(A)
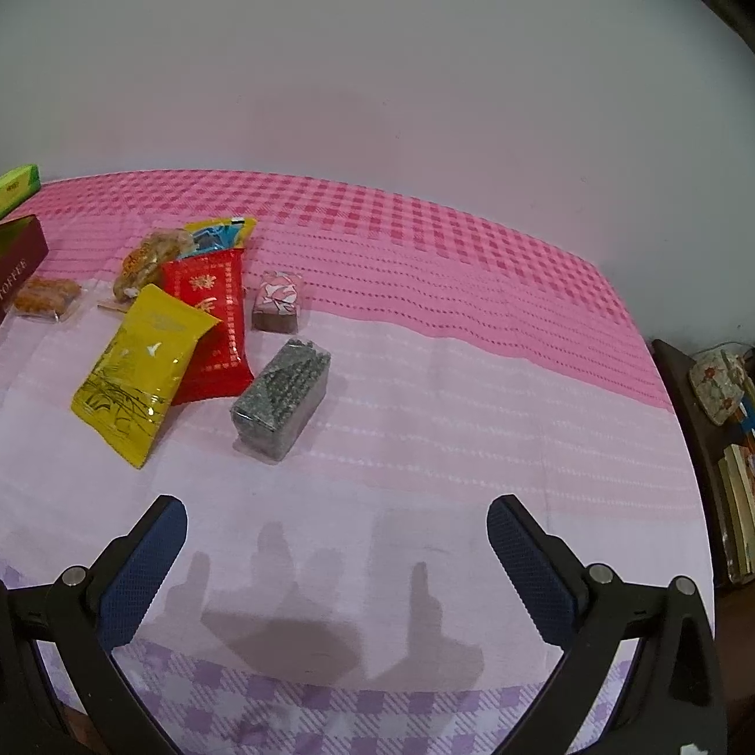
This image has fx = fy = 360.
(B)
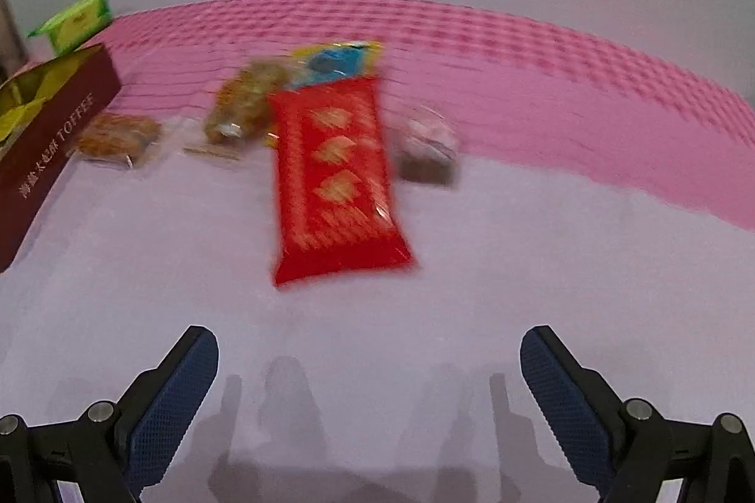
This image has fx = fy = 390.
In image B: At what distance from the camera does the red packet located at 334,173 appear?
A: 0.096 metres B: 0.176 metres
B
